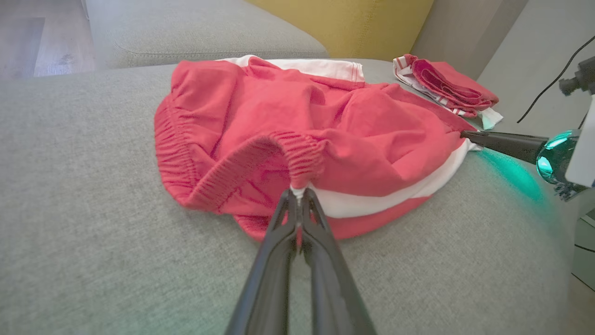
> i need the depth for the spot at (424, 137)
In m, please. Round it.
The spot at (424, 137) sits about 0.20 m away.
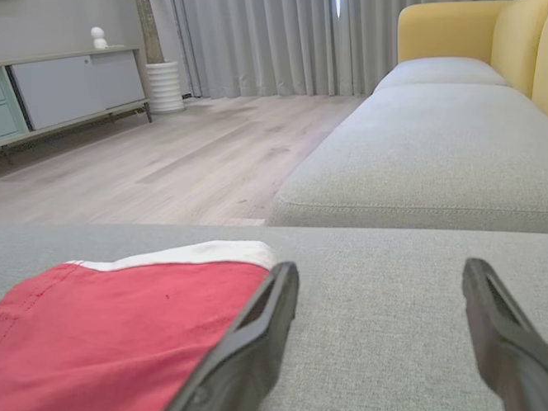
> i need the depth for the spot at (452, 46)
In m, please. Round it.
The spot at (452, 46) sits about 2.44 m away.
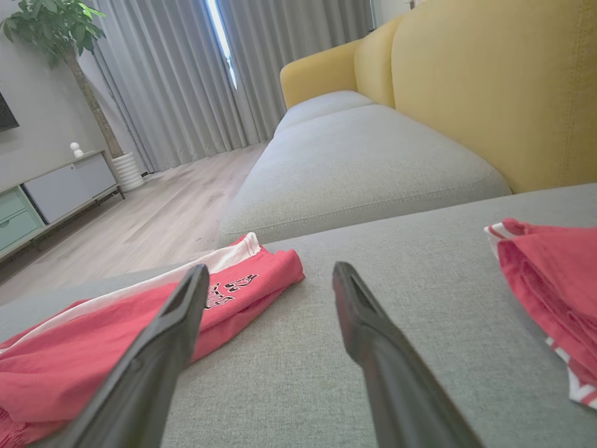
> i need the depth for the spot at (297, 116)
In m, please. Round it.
The spot at (297, 116) sits about 1.94 m away.
